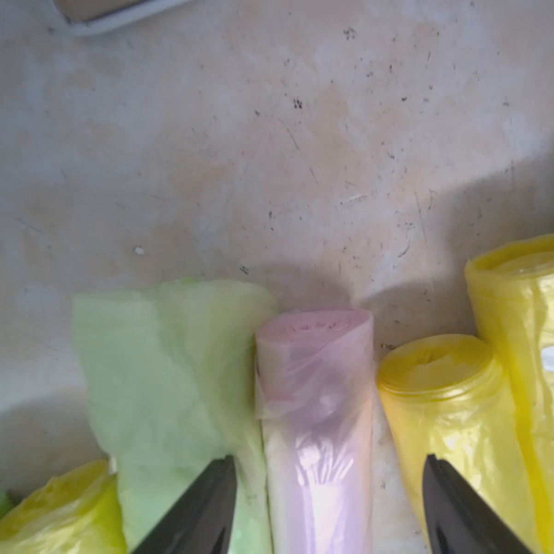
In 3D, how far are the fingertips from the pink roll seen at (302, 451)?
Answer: 16 millimeters
